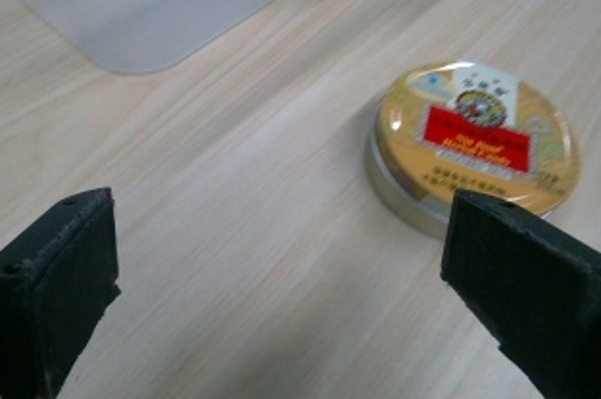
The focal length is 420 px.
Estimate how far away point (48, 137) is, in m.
0.171
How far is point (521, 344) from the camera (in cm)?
7.4
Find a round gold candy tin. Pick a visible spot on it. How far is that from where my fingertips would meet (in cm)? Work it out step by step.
Where the fingertips would meet: pixel (279, 212), depth: about 11.4 cm
Round gold candy tin: pixel (471, 133), depth: about 14.8 cm
Ahead = object depth - fingertip depth = 14.8 - 11.4 = 3.4 cm
Right of the fingertips: about 7.1 cm
Down from the fingertips: about -2.6 cm
Distance = sqrt(ahead^2 + right^2 + down^2) = sqrt(3.4^2 + 7.1^2 + (-2.6)^2) = 8.3 cm
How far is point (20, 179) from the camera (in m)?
0.160
